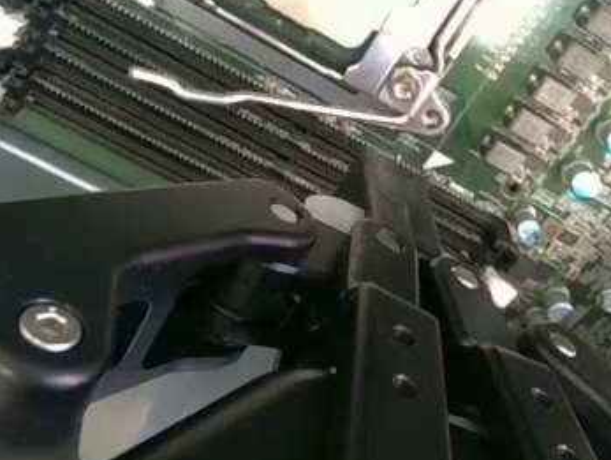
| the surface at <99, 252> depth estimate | 3.3 in |
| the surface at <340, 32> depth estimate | 6.8 in |
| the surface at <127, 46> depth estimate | 7.3 in |
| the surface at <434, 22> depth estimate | 6.8 in |
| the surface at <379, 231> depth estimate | 4.9 in |
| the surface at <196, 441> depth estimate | 2.8 in |
